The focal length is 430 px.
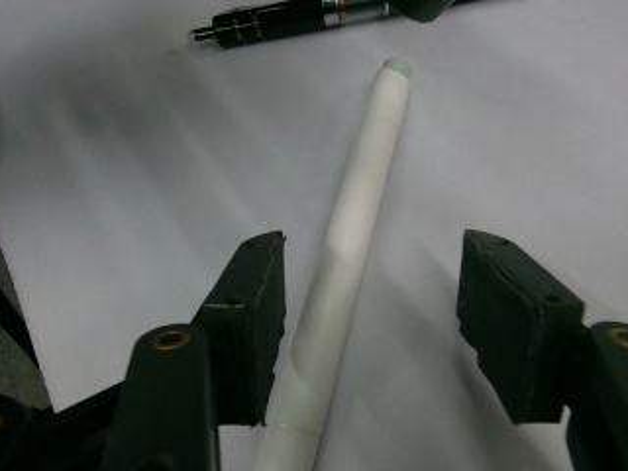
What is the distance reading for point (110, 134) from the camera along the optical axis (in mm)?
163

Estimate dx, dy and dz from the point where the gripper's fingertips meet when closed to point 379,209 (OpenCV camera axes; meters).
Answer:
(0.005, -0.015, 0.018)

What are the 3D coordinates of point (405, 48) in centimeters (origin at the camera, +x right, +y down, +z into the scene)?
(3.5, -7.1, 15.9)

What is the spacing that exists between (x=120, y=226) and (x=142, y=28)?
10.0 cm

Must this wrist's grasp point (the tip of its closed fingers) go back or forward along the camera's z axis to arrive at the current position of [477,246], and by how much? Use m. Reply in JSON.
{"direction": "back", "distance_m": 0.027}

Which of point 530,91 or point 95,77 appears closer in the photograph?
point 530,91

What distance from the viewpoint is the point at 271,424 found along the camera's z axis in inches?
4.07

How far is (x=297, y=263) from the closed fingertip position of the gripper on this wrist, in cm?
2.5

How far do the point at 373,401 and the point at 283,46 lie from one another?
0.136m

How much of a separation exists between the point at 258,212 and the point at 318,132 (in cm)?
3.6

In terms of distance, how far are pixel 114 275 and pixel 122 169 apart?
0.134ft

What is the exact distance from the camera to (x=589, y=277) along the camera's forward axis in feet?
0.361

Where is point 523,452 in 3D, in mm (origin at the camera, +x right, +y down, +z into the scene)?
(48, 50, 96)

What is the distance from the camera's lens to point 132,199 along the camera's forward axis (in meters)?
0.148

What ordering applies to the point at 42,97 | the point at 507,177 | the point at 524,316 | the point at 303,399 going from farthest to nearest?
the point at 42,97 → the point at 507,177 → the point at 303,399 → the point at 524,316

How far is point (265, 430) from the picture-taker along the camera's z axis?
0.104 meters

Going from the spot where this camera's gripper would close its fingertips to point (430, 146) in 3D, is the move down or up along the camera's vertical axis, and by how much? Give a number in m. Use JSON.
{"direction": "up", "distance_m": 0.036}

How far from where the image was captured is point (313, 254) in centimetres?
12.7

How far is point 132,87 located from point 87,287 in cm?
8.4

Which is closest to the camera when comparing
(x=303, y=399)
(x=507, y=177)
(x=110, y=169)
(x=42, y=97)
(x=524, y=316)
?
(x=524, y=316)

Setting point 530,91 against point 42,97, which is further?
point 42,97

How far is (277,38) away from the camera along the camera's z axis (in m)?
0.171

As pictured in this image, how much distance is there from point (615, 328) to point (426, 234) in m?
0.064

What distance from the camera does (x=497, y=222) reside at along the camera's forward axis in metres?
0.122

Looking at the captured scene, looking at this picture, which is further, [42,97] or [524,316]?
[42,97]

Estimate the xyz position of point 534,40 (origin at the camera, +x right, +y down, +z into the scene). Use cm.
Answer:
(8.0, -7.1, 15.0)

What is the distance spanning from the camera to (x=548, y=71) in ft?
0.469
